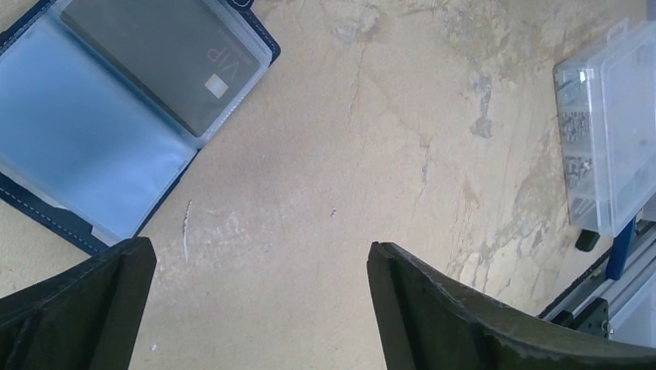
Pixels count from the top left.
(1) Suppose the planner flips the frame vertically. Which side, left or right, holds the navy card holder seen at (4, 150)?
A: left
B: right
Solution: A
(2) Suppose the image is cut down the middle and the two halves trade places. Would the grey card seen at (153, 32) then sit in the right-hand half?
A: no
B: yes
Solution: B
